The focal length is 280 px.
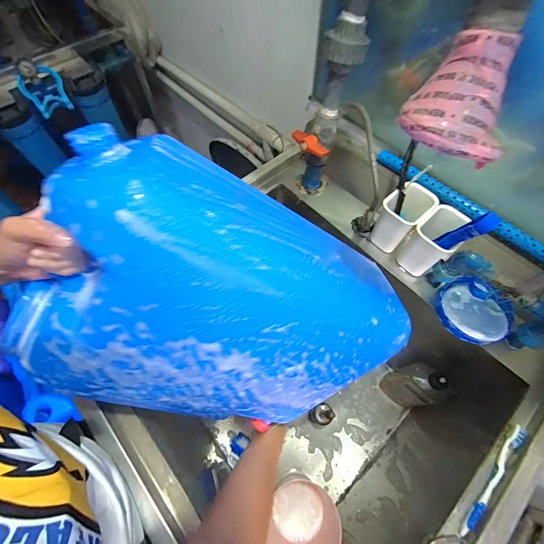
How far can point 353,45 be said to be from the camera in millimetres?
419

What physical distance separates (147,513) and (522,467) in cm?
52.8

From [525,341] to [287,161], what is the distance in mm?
585

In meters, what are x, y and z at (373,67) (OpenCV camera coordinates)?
(0.205, -0.415, 0.564)

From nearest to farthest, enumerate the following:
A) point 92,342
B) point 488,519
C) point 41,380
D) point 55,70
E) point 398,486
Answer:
point 92,342, point 41,380, point 488,519, point 398,486, point 55,70

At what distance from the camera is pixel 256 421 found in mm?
470

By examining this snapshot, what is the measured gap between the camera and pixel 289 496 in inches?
26.12

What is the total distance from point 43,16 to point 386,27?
1.391 m

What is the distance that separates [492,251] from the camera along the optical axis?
52.4 cm

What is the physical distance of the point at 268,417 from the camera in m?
0.435

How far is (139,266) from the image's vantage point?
22.0 cm

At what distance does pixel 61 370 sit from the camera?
30.8 centimetres

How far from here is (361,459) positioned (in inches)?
29.80

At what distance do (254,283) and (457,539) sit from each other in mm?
462

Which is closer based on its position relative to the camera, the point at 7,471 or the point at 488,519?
the point at 7,471

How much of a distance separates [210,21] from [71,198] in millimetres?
1245

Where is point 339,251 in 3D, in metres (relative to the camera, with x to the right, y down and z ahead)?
(0.085, -0.026, 0.349)

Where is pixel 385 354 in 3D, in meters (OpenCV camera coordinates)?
(0.142, 0.104, 0.349)

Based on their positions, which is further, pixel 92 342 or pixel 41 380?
pixel 41 380

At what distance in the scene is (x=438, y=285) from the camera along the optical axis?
21.62 inches

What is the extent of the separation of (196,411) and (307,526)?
495 millimetres

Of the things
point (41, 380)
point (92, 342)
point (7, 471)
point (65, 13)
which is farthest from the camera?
point (65, 13)

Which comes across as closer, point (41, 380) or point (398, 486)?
point (41, 380)
